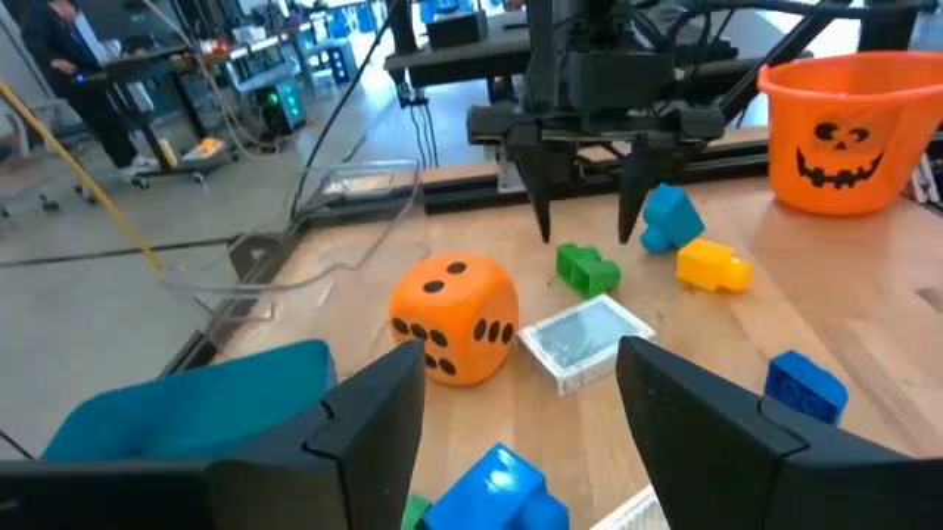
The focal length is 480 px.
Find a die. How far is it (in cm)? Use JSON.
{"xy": [453, 306], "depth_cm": 34.5}
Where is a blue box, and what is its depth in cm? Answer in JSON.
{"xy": [803, 387], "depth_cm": 29.5}
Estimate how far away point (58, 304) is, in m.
2.505
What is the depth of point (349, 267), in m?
0.392
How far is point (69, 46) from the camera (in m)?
3.358
